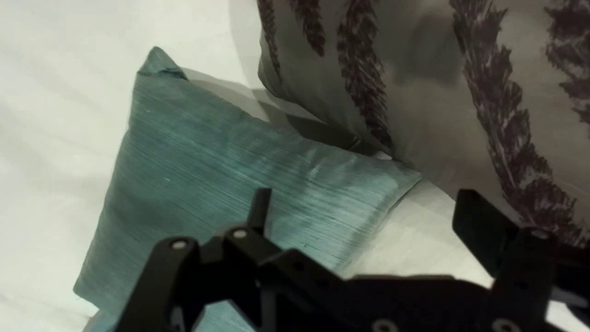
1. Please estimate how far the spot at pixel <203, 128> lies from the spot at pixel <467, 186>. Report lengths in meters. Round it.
0.28
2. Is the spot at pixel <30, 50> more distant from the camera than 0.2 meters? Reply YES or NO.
YES
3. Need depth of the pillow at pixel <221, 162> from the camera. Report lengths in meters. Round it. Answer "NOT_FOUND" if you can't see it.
0.37
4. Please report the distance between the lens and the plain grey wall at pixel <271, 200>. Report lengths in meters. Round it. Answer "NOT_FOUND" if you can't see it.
NOT_FOUND
